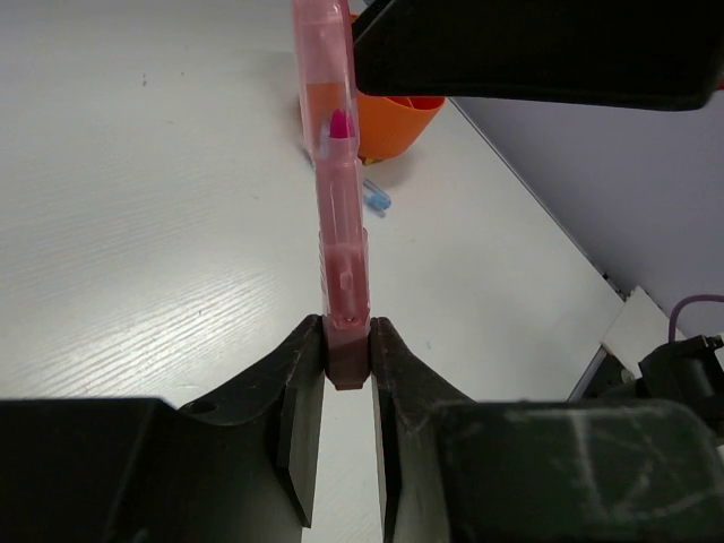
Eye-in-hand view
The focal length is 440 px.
Which is further into the scene, the point at <617, 65> or the point at <263, 276>?
the point at <263, 276>
ok so the point at <606, 42> and the point at <85, 144>, which one is further away from the camera in this shot
the point at <85, 144>
Find the depth of the point at <83, 335>. A rough figure will do.
11 inches
How far is the point at <180, 32> away from the point at <606, 42>? A rough figure will do.
20 inches
How far away does the point at <62, 281> sit from the point where this was shot? A rough figure will do.
12 inches
How far away from the viewer does the point at <180, 32> sit? A rough figure will do.
19 inches
How far would I have to move to get from the point at <83, 335> to the point at <263, 276> in a straight line? A rough figure will do.
5 inches
